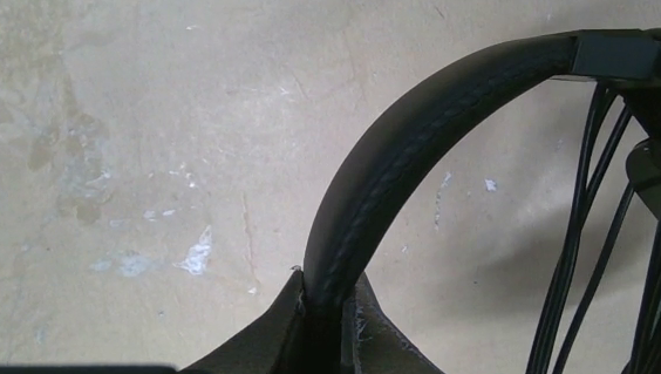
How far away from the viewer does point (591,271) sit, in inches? 9.7
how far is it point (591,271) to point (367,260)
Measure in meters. 0.184
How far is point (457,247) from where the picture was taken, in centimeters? 25.3
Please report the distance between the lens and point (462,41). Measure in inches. 9.1
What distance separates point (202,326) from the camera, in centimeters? 28.2
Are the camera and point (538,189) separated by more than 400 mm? no
